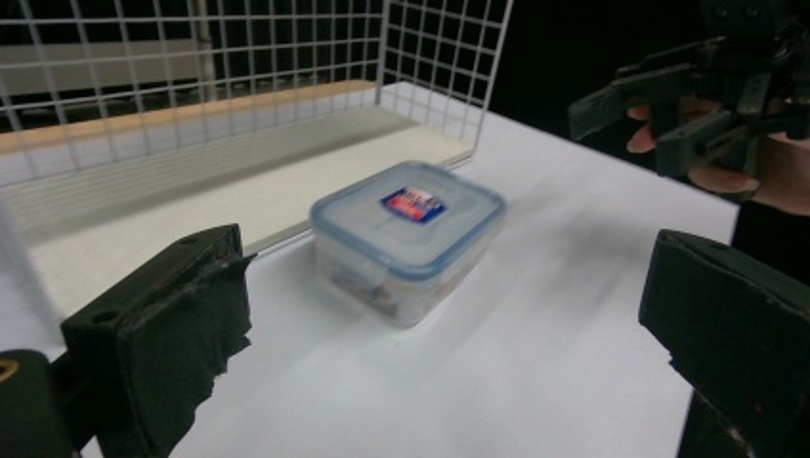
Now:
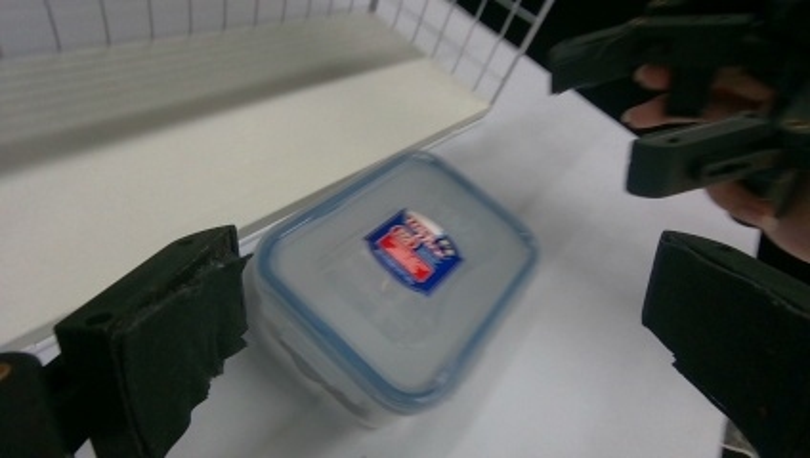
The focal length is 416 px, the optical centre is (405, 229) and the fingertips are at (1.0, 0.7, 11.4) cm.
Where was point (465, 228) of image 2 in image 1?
[448, 194]
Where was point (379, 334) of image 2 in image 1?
[394, 241]
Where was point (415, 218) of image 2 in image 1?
[412, 190]
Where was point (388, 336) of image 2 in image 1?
[399, 242]
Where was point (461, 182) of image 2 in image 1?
[444, 174]
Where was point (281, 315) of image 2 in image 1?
[331, 240]
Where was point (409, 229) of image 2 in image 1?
[408, 196]
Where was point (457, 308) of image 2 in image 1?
[445, 231]
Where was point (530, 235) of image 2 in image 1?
[499, 197]
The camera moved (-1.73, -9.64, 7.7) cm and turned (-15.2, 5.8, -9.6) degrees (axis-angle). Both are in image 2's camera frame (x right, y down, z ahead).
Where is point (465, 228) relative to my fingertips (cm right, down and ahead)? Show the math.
Same point in image 1: (448, 194)
Lens distortion: small
With the camera's turn undone = (448, 194) rotated by (15.2, -5.8, 9.6) degrees = (422, 83)
Shift in y = 83 - 228 = -145 px
Pixels from centre = 83 - 229 = -146 px
Depth = (focal length × move down - pixels from centre × move ahead) / shift = (416 × (-9.64) - (-146) × 7.7) / (-145) = (-4010.24 - (-1124.2)) / (-145) = -2886.04 / (-145) = 19.9 cm
Right of the camera = (x - centre x) × depth / focal length = (465 - 405) × 19.9 / 416 = 2.9 cm
Down from the camera = (y - centre y) × depth / focal length = (228 - 229) × 19.9 / 416 = 0.0 cm
From the fingertips = (right, down, depth) - fingertips = (2.9, 0.0, 19.9) - (1.0, 0.7, 11.4) = (1.9, -0.7, 8.5) cm
Between the fingers? no
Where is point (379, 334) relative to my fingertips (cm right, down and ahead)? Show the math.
Same point in image 1: (394, 241)
Lens distortion: small
With the camera's turn undone = (394, 241) rotated by (15.2, -5.8, 9.6) degrees = (358, 123)
Shift in y = 123 - 334 = -211 px
Pixels from centre = 123 - 229 = -106 px
Depth = (focal length × move down - pixels from centre × move ahead) / shift = (416 × (-9.64) - (-106) × 7.7) / (-211) = (-4010.24 - (-816.2)) / (-211) = -3194.04 / (-211) = 15.1 cm
Right of the camera = (x - centre x) × depth / focal length = (379 - 405) × 15.1 / 416 = -0.9 cm
Down from the camera = (y - centre y) × depth / focal length = (334 - 229) × 15.1 / 416 = 3.8 cm
From the fingertips = (right, down, depth) - fingertips = (-0.9, 3.8, 15.1) - (1.0, 0.7, 11.4) = (-1.9, 3.1, 3.7) cm
Between the fingers? no
